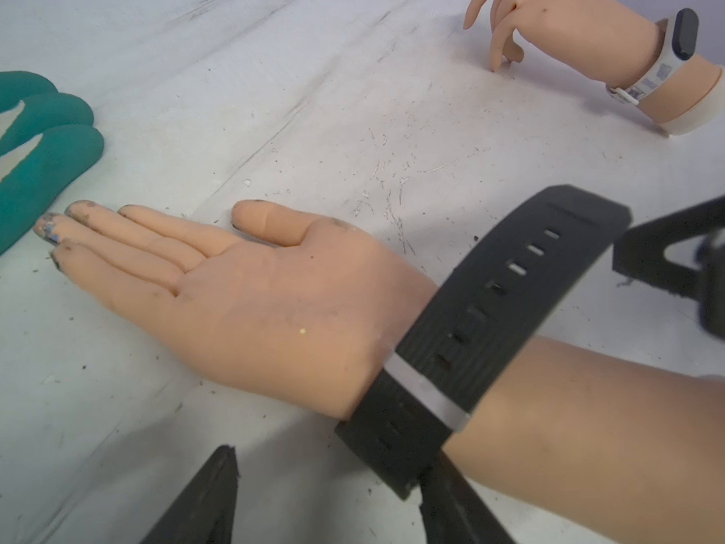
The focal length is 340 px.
### On a centred gripper, which side is a bumper pad against the watch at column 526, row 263 least needed, left or right?
A. right B. left
B. left

### Which side of the gripper, left or right, faces away from the watch in the camera image?
A. right B. left
B. left

